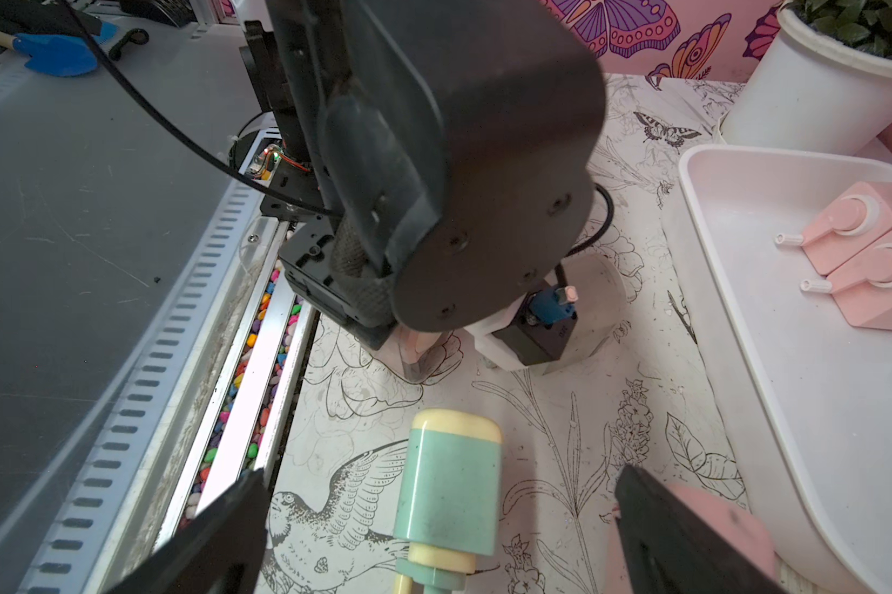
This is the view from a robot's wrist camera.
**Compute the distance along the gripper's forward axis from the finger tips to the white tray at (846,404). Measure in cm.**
~17.1 cm

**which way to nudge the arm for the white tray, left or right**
right

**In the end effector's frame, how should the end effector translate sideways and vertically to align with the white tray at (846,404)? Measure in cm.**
right 33.5 cm, down 13.1 cm

